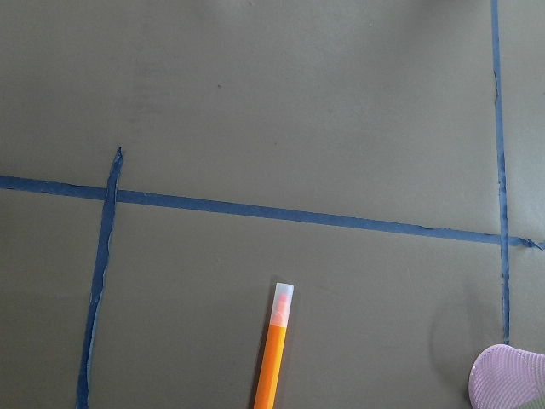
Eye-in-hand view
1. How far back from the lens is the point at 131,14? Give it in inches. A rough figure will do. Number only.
14
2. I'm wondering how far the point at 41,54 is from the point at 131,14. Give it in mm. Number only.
82
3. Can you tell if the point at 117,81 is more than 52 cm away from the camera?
No.
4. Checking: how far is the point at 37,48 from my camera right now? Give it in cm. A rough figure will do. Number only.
32
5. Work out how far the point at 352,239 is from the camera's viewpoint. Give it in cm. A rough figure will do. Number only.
38
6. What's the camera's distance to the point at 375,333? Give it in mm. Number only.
368
